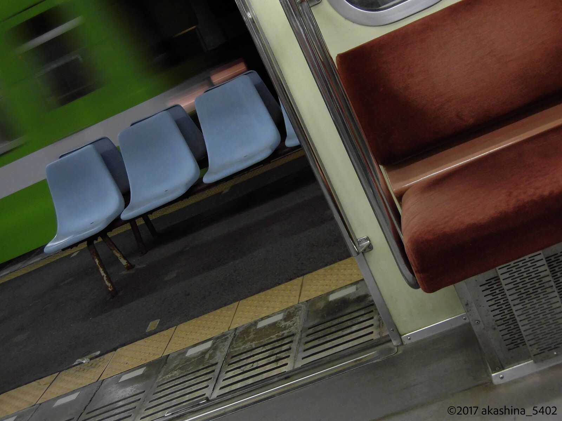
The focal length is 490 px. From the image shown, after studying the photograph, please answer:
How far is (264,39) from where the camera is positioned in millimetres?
1335

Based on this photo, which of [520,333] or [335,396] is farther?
[335,396]

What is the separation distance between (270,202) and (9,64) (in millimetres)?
3091

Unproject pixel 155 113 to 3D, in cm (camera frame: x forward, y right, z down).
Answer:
(482, -123, -96)

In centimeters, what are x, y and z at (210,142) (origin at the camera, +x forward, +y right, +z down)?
(368, -53, -51)

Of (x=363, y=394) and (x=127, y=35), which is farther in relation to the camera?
(x=127, y=35)

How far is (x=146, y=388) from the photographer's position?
2000 mm

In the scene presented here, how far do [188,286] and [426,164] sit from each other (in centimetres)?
201

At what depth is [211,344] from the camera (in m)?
2.10

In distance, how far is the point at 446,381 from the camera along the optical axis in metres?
1.34

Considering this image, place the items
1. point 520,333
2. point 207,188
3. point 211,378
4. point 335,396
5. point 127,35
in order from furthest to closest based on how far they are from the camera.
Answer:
point 127,35
point 207,188
point 211,378
point 335,396
point 520,333

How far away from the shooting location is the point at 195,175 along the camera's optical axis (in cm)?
353

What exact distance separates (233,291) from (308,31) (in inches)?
67.3

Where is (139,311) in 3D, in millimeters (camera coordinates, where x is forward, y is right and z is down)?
(2936, -845, 604)

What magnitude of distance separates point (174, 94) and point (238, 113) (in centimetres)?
135

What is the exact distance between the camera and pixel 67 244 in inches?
136

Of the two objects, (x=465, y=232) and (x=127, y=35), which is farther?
(x=127, y=35)

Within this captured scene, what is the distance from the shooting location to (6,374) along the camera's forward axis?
3.00m

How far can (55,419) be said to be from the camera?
2090 mm

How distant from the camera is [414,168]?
1334mm

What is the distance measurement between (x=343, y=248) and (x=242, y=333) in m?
0.73

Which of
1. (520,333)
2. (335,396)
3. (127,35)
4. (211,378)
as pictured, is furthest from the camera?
(127,35)

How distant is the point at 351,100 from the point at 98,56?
391 cm
